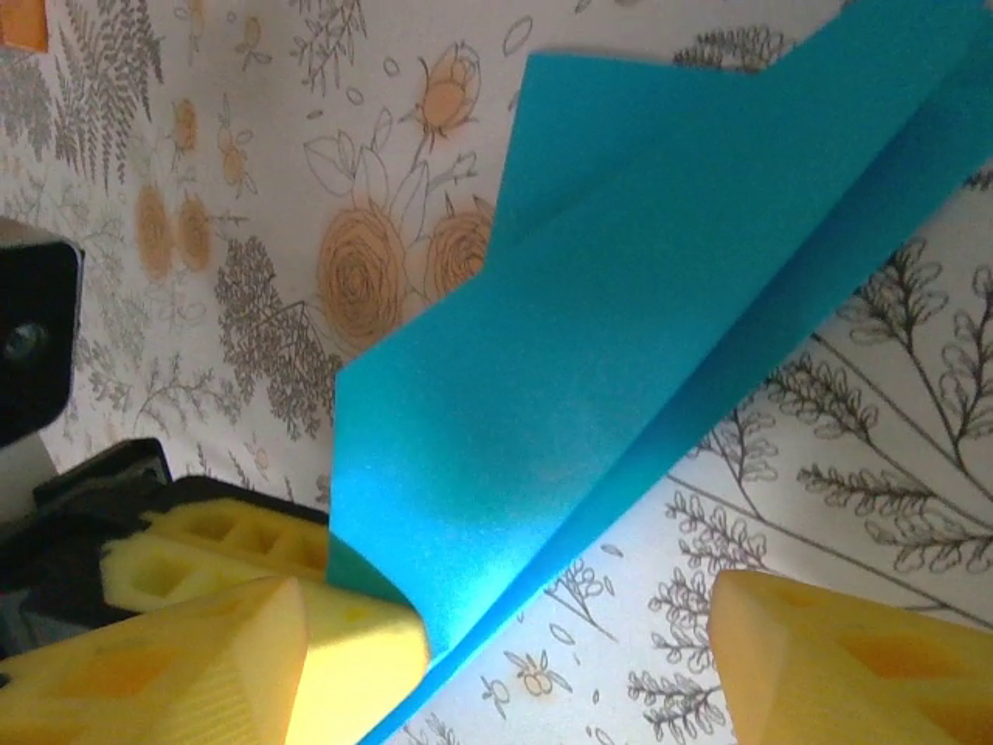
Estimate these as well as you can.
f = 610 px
how far forward along the gripper's pointing direction is the creased teal paper at (857, 247) relative to the finger tips
[meters]
around 0.015 m
how far forward along the gripper's pointing direction is the creased teal-blue paper plane at (660, 267) relative to the finger tips
[meters]
around 0.026 m
State the up/down offset of the creased teal-blue paper plane at (660, 267) from the gripper's pointing line in the end effector's frame. [meters]
up: 0.046 m
The creased teal-blue paper plane at (660, 267) - right of the hand or not?
yes
What's the lateral misalignment of the creased teal paper at (857, 247) relative to the jaws, in meters?
right: 0.050 m
In the gripper frame, how far must I translate up or down so I'm aligned with the creased teal paper at (857, 247), in meters?
up: 0.052 m
